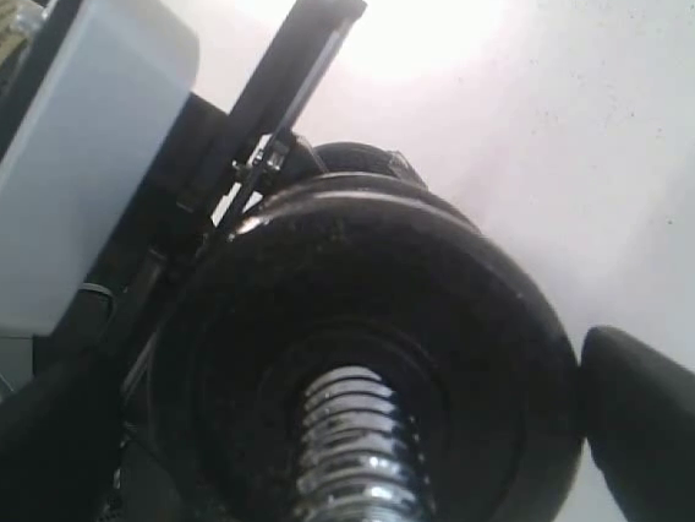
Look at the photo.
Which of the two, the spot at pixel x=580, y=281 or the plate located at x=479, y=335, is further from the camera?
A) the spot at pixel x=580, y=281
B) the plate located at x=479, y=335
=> A) the spot at pixel x=580, y=281
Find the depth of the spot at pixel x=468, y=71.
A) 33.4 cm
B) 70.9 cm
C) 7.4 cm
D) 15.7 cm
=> A) 33.4 cm
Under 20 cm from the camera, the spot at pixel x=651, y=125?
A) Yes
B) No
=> B) No
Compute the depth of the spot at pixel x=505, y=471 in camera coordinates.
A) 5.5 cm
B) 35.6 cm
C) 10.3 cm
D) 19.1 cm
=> C) 10.3 cm
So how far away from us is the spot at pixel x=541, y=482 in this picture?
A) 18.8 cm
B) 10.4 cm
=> B) 10.4 cm
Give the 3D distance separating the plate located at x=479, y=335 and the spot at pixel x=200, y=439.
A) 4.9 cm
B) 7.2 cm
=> A) 4.9 cm
